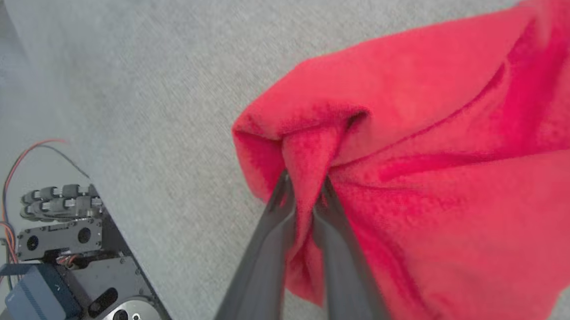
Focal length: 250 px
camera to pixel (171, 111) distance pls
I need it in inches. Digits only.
7.4
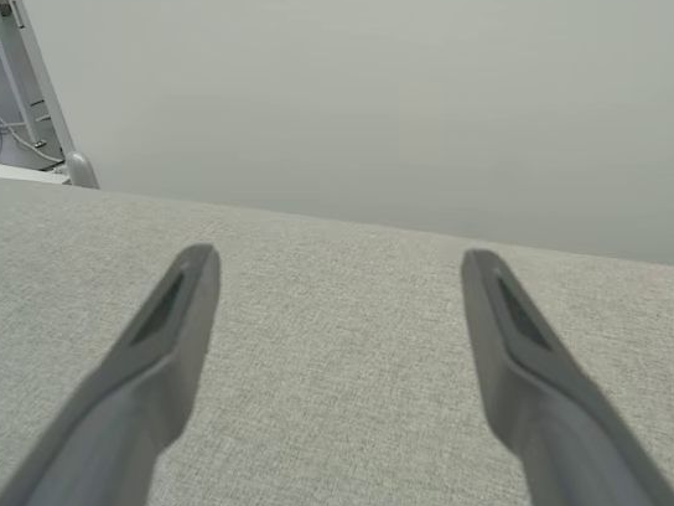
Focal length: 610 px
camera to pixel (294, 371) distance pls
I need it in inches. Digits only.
12.2
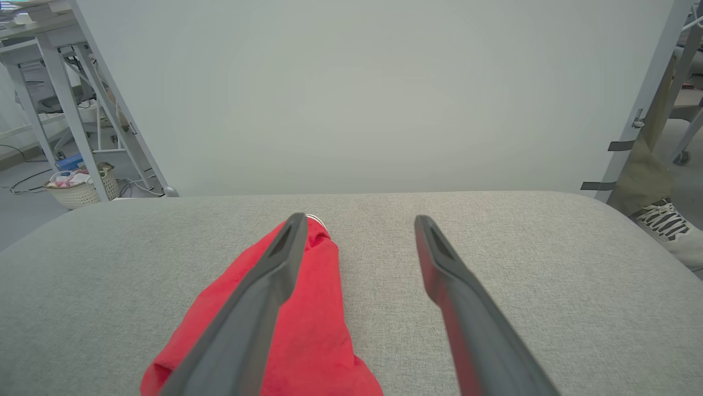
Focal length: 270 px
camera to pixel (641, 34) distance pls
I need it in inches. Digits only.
16.7
